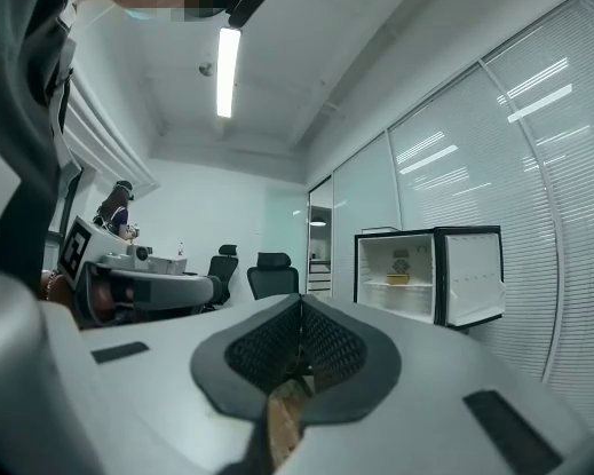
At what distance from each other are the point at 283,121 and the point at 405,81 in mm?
2245

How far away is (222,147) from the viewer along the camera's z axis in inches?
114.18

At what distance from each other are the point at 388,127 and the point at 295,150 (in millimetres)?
2332

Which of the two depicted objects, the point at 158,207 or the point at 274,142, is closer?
the point at 158,207

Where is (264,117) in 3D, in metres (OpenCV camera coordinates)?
(-0.608, -2.166, 2.661)

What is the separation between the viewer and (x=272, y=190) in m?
3.14

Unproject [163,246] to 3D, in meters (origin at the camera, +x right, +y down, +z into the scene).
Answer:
(-2.130, 0.201, 2.398)

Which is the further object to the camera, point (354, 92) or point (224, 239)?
point (224, 239)

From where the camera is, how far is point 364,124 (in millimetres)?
1776

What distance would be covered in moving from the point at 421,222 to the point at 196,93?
11.213 ft

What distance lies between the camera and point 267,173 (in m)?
3.14

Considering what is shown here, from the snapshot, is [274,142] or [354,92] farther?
[274,142]

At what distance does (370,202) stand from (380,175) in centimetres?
30.1

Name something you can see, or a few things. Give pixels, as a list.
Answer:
- fridge [468,275]

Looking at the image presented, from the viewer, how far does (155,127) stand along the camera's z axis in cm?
229.3

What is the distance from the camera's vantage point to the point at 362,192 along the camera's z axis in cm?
185.8

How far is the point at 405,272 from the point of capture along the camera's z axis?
2.944 feet

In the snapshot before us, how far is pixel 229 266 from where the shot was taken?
248.2 cm
